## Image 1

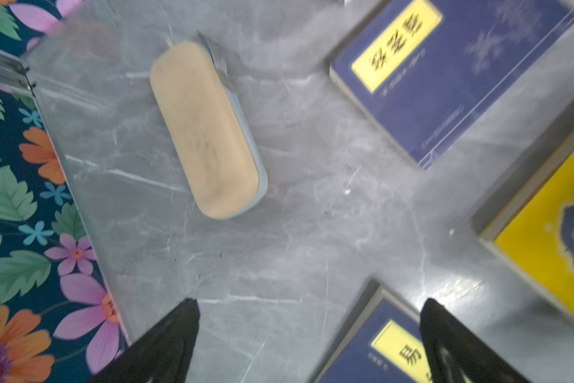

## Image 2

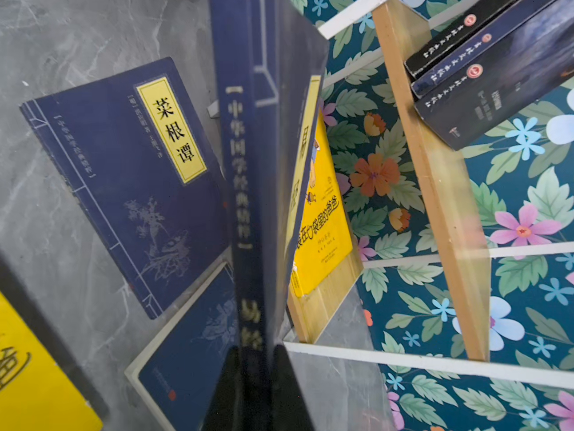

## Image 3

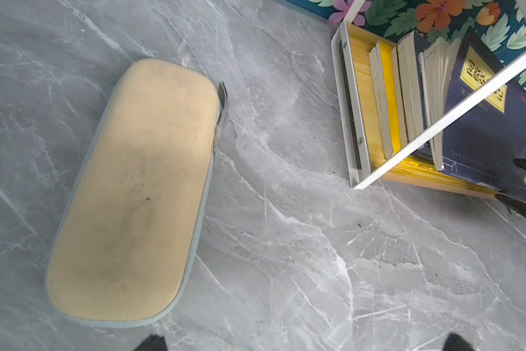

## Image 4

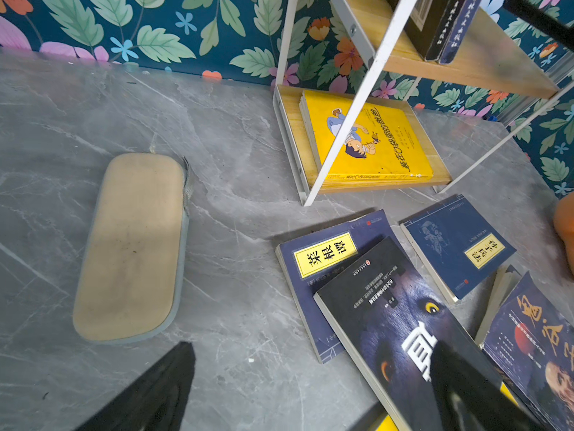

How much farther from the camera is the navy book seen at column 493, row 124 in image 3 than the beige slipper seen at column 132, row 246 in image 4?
131 millimetres.

